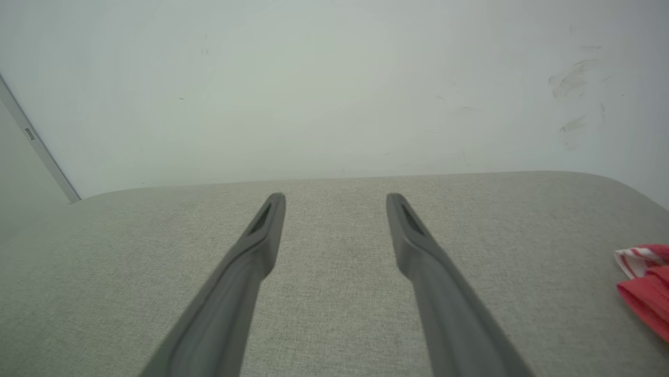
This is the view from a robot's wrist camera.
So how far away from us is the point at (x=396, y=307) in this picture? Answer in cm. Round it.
It's roughly 22 cm from the lens.

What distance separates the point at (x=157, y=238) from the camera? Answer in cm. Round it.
Roughly 36 cm.

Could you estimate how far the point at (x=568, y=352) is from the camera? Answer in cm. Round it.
I'd say 17 cm.

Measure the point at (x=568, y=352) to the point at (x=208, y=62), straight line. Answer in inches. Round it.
28 in

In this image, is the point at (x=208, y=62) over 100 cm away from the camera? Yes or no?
No

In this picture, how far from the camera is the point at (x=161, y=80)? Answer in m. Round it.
Close to 0.61 m.

